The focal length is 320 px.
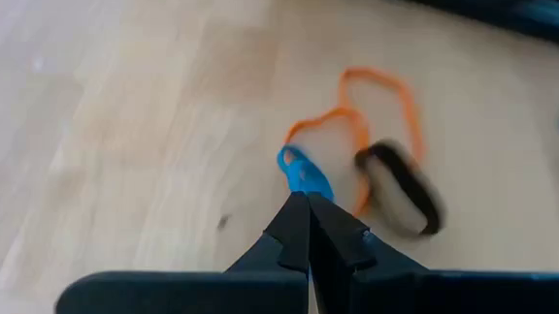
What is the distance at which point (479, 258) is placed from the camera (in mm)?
168

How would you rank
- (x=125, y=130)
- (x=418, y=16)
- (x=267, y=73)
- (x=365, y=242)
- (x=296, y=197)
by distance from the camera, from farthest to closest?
(x=418, y=16)
(x=267, y=73)
(x=125, y=130)
(x=296, y=197)
(x=365, y=242)

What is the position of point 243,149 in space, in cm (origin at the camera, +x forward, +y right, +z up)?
(16.4, -1.9, 0.4)

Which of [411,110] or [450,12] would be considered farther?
[450,12]

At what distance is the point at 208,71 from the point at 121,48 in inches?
1.92

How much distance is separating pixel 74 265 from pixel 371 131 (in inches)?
6.40

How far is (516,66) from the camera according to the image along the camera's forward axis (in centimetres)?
23.7

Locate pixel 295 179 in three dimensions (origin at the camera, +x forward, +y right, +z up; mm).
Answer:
(158, 8, -11)

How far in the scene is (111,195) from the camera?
0.466ft

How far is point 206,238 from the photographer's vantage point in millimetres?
143

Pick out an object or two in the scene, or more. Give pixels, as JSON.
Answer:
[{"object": "blue rubber band", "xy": [303, 173]}, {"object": "orange band", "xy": [353, 120]}]

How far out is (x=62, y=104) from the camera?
0.154 m

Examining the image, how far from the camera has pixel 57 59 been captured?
0.163m

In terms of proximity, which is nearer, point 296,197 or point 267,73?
point 296,197

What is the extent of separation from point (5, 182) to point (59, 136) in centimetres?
2.9

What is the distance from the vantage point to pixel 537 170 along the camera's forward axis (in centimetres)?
20.1

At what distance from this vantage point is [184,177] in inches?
6.00

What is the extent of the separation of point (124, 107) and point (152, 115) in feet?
0.048
